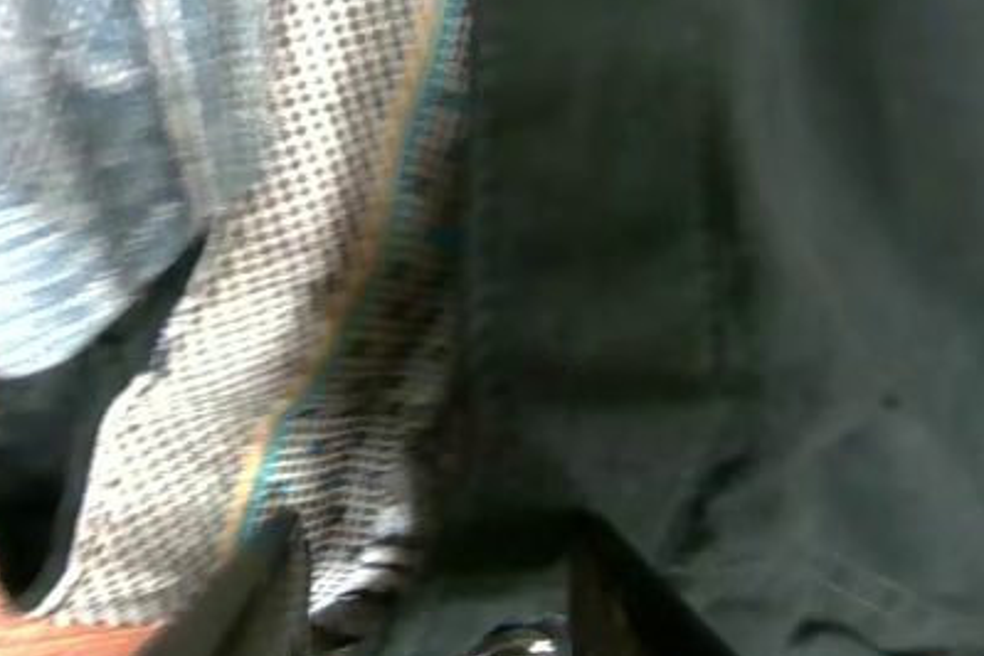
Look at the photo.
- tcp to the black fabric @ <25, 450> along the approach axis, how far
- around 0.3 inches
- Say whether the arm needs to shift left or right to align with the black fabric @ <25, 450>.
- left
